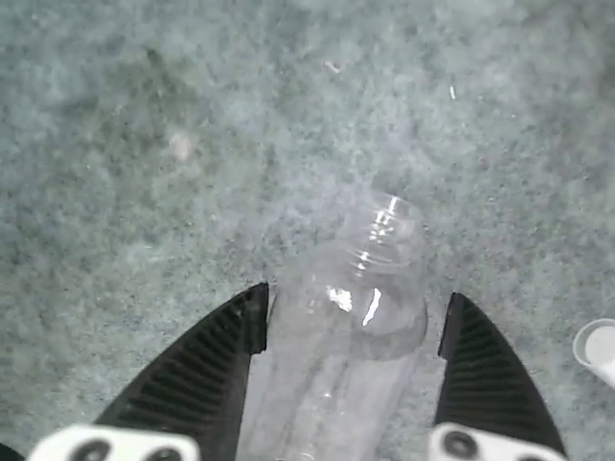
Tell me the distance between the camera and pixel <468, 251>.
Roughly 13.5 cm.
Looking at this photo, what's the depth of pixel <340, 243>?
Roughly 13.5 cm.
How far away does pixel <280, 413> sit from the point where this was shot?
Roughly 15.3 cm.
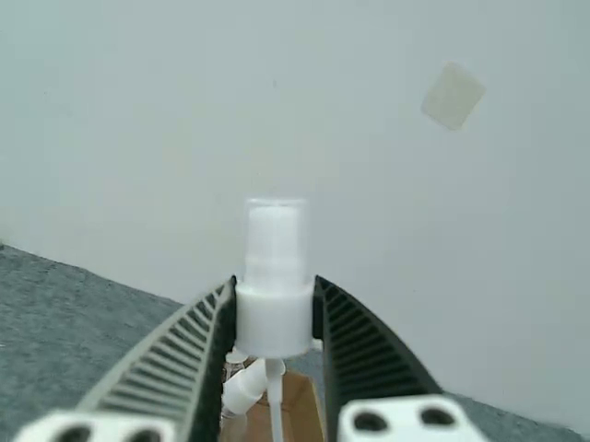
Tell me the distance between the camera and the white wall @ <139, 110>.
Roughly 46.4 cm.
Looking at this photo, what's the depth of pixel <335, 103>?
Roughly 47.7 cm.
How far away does pixel <503, 412> sit from the point where this was shot?
Roughly 67.1 cm.
